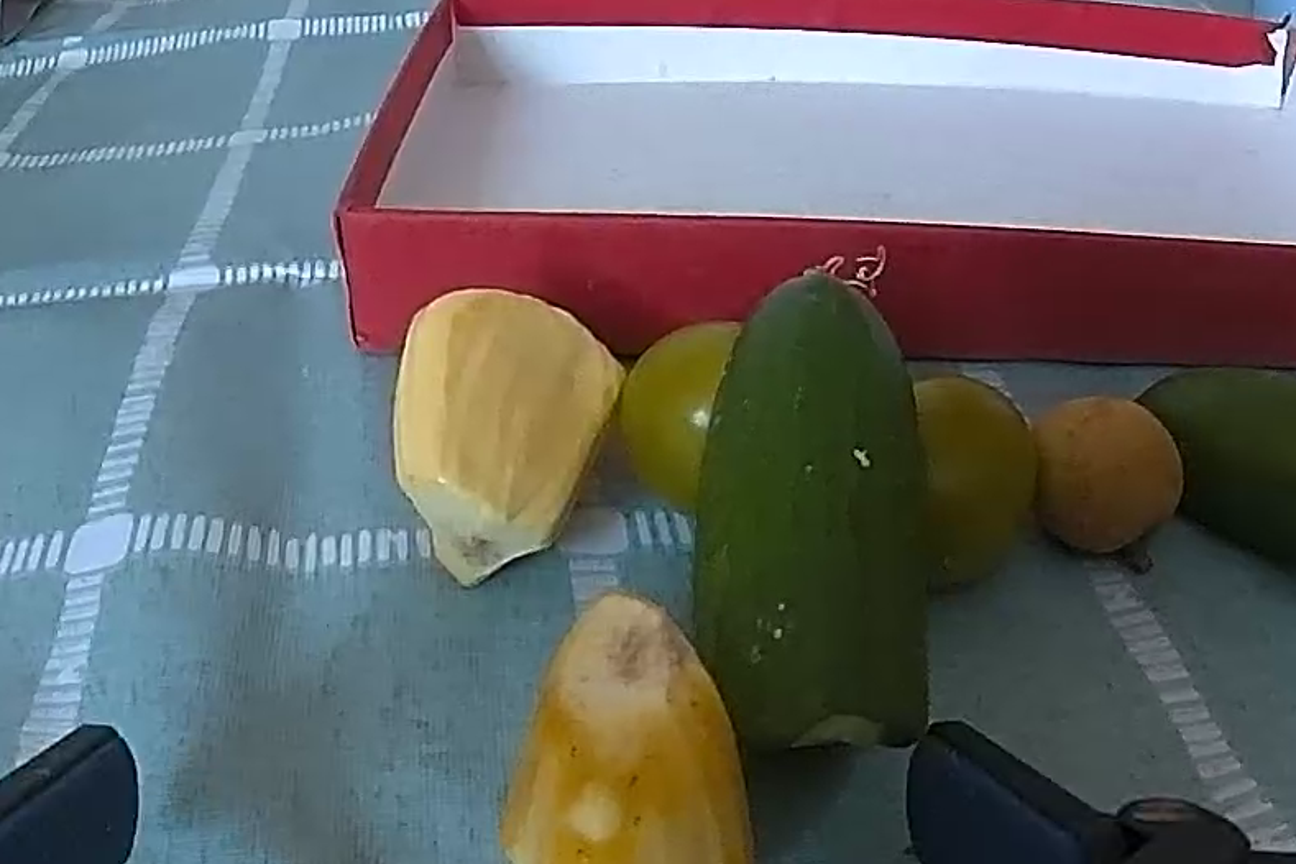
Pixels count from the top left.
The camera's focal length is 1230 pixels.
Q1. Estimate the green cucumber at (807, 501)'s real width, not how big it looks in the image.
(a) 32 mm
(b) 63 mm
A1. a

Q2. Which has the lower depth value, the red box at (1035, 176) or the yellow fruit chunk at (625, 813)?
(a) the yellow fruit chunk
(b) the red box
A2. a

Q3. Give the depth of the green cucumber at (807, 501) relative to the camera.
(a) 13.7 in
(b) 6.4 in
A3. b

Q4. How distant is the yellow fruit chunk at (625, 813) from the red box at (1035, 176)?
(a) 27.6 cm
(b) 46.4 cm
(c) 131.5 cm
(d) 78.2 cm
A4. a

